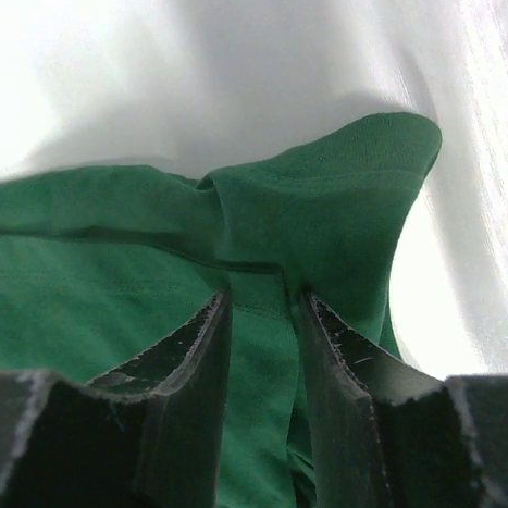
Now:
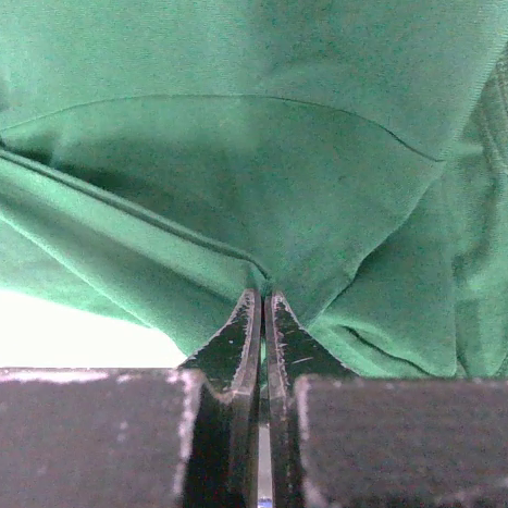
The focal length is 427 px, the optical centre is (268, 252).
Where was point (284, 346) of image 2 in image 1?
on the gripper
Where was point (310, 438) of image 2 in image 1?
on the gripper
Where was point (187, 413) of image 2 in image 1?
on the gripper
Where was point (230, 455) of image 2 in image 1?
on the gripper
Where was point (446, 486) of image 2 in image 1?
on the gripper
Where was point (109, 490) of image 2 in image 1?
on the gripper
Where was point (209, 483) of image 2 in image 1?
on the gripper
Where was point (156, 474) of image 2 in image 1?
on the gripper
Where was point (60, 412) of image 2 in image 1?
on the gripper
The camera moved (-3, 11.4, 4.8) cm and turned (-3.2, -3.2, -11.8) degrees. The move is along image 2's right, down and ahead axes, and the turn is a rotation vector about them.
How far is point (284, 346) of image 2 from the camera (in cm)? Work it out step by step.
Same point in image 1: it moves with the camera, so can't triangulate
Estimated depth ≈ 9.4 cm
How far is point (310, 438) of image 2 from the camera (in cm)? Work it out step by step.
Same point in image 1: it moves with the camera, so can't triangulate
Estimated depth ≈ 3.2 cm
